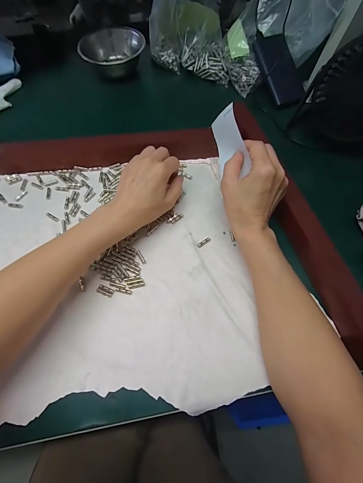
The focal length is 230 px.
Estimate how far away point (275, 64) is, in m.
0.428
